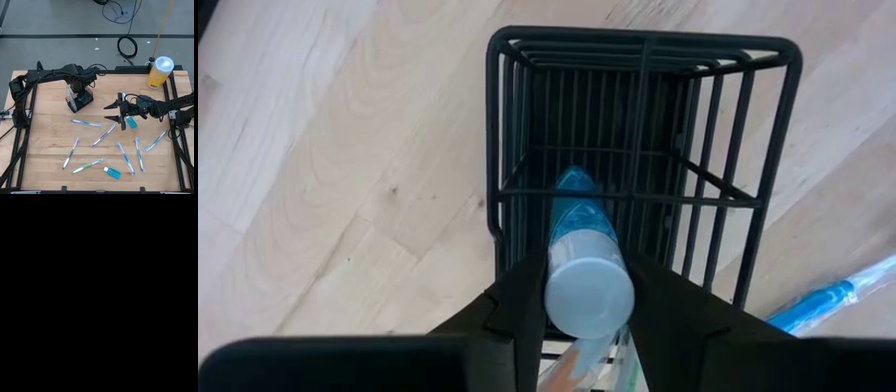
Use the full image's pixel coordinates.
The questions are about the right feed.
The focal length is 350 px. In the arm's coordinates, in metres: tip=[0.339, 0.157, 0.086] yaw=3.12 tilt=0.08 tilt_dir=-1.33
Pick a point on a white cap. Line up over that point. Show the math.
White cap: at (589, 295)
Going straight down, the gripper lands at: (582, 261)
Offset right in the picture ≈ 0.000 m
Offset up in the picture ≈ 0.004 m
Picture right, in the arm's axes = (cos(yaw), sin(yaw)) = (cos(3.12), sin(3.12)) = (-1.000, 0.022)
Picture up, in the arm's axes = (-sin(yaw), cos(yaw)) = (-0.022, -1.000)
Move = offset right × picture right + offset up × picture up = 0.000 × (-1.000, 0.022) + 0.004 × (-0.022, -1.000) = (0.000, -0.004) m
Goal = tip + move = (0.339, 0.157) + (0.000, -0.004) = (0.339, 0.153) m
Length of the move = √(0.000² + (-0.004)²) = 0.004 m
Lined up before the move (within 0.02 m)? 0.004 < 0.02, so yes
